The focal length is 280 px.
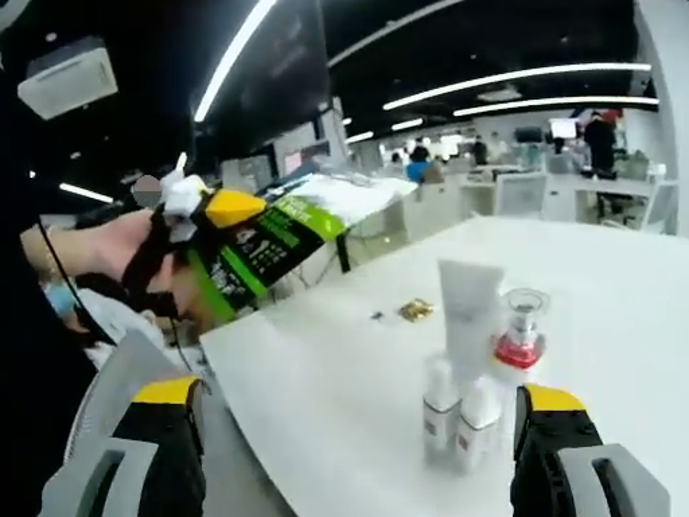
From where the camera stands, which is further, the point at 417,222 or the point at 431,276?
the point at 417,222

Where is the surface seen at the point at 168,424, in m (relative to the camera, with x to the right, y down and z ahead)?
(-0.056, 0.053, 0.066)

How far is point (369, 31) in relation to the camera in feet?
8.602

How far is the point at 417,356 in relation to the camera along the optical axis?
39.8 cm

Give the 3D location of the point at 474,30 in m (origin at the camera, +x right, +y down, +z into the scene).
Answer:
(1.617, -2.864, 2.419)

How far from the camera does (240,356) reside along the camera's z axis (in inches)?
18.69

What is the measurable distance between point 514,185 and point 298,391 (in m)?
1.809

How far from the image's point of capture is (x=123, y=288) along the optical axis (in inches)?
9.15

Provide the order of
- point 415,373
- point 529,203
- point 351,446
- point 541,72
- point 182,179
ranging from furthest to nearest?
point 541,72
point 529,203
point 415,373
point 182,179
point 351,446

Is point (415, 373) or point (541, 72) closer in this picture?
point (415, 373)

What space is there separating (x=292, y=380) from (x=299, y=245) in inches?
11.48

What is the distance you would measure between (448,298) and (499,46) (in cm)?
443.9

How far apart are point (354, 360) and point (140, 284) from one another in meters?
0.318

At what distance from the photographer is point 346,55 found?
3.165 meters

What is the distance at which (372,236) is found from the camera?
3866 mm

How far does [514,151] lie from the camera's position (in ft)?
10.935

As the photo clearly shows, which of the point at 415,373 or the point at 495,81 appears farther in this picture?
the point at 495,81

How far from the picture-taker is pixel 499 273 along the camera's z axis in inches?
7.57

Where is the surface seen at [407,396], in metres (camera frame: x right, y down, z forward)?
(0.078, 0.174, 0.321)

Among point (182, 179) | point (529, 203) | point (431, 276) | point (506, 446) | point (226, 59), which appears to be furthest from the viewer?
point (226, 59)

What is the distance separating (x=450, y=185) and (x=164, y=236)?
9.136ft

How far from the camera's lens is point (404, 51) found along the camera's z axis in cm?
313.1

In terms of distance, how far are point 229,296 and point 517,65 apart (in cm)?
519.2
